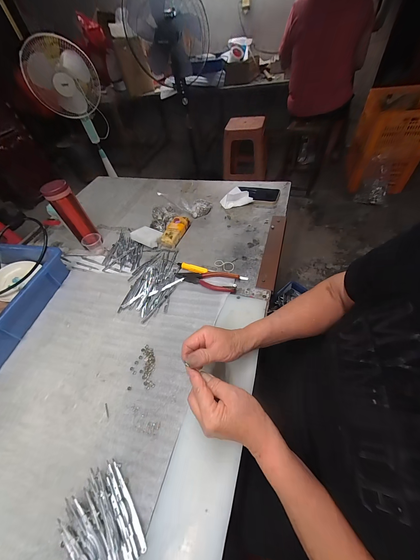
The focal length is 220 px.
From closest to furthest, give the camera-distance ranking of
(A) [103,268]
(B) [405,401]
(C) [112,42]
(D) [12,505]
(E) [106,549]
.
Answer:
(B) [405,401] < (E) [106,549] < (D) [12,505] < (A) [103,268] < (C) [112,42]

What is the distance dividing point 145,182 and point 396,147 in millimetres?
1347

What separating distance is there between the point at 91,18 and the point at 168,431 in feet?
7.47

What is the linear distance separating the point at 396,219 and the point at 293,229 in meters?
0.54

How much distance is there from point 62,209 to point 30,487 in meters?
0.54

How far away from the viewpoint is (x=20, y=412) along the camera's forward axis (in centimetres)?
38.0

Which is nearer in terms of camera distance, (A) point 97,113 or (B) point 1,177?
(A) point 97,113

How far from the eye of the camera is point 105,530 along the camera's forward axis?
0.886 ft

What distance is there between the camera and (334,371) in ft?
0.85

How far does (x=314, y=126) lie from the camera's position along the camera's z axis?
1.25 metres

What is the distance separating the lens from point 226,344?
0.32m

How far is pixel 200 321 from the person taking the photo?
443mm

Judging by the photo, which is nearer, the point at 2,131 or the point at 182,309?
the point at 182,309

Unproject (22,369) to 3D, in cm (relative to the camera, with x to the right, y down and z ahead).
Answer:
(-36.7, 17.6, 42.6)

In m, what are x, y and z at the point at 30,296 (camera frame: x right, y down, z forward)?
(-0.388, 0.036, 0.471)

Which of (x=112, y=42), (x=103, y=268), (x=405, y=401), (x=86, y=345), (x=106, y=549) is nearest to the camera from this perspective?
(x=405, y=401)

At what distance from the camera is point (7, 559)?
0.895ft

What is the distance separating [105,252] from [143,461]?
50.1 centimetres

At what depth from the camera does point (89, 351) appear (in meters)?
0.44

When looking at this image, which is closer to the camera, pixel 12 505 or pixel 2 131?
pixel 12 505

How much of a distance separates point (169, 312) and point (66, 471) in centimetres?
28.8

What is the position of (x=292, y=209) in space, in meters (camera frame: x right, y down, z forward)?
(0.581, -0.500, 1.542)

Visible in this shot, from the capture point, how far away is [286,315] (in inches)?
14.06
